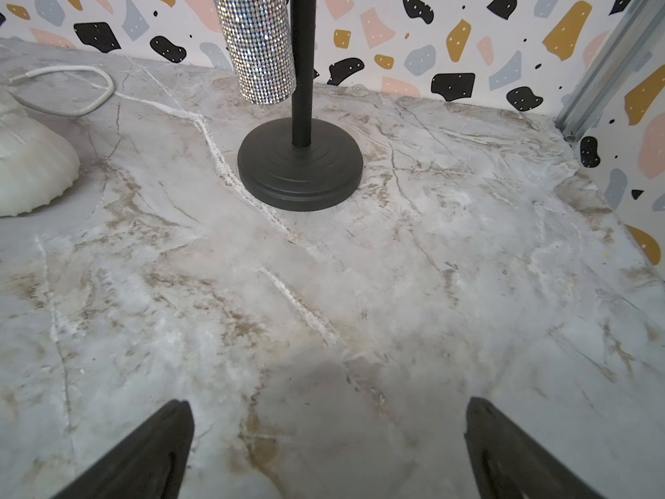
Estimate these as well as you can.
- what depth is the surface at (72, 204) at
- 217 millimetres
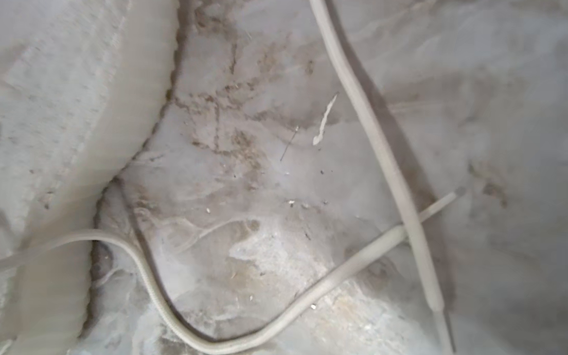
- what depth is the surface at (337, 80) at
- 123 millimetres
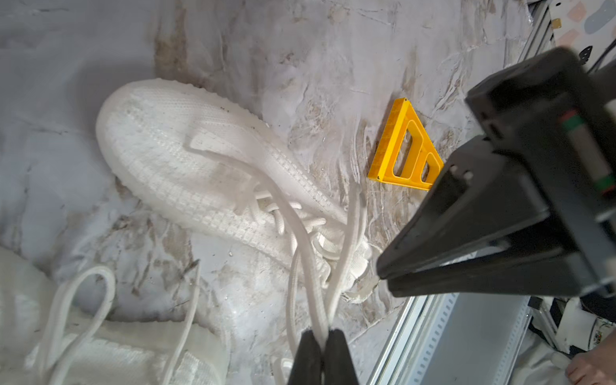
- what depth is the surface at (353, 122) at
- 281 millimetres
